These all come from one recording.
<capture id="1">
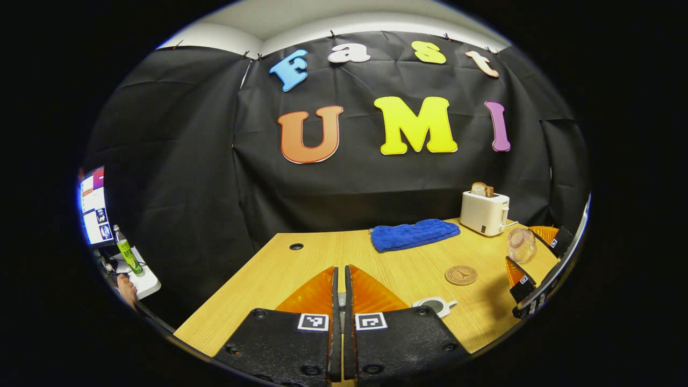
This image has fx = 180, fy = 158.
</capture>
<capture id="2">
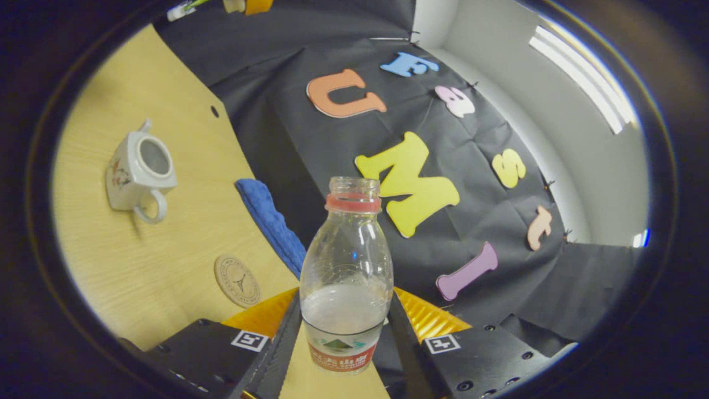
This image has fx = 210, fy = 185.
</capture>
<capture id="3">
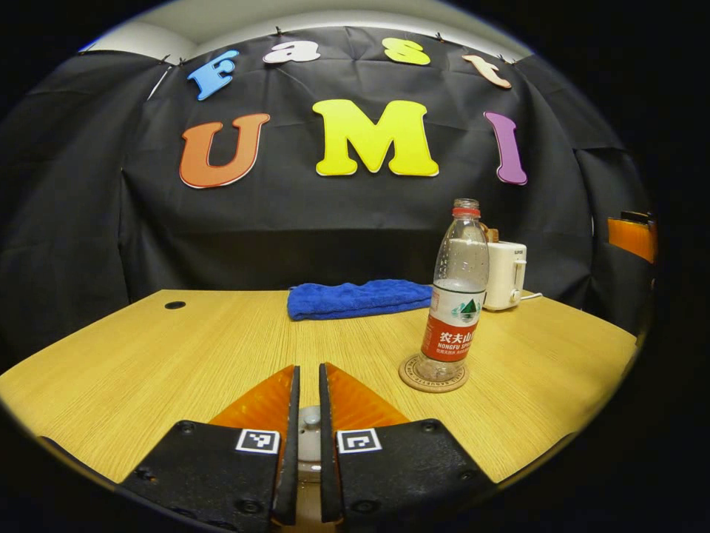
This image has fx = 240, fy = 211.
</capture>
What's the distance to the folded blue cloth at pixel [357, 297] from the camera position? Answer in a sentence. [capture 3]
The camera is 47 cm from the folded blue cloth at pixel [357, 297].

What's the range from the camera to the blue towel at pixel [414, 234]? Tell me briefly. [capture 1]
It's roughly 54 cm from the lens.

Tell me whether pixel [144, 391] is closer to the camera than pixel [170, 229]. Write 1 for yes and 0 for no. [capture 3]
1

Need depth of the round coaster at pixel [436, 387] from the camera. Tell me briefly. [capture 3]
Close to 22 cm.

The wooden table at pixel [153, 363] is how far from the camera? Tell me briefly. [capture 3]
I'd say 20 cm.

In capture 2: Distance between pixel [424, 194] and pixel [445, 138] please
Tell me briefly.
About 33 cm, straight-line.

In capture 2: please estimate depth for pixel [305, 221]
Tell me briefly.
I'd say 67 cm.

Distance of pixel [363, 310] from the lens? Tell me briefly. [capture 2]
10 cm from the camera.

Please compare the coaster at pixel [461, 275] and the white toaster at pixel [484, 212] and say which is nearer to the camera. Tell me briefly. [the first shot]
The coaster is closer.

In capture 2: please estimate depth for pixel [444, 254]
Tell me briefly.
It's 67 cm away.

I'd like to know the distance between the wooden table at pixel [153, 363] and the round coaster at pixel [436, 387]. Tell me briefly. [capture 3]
35 cm or so.

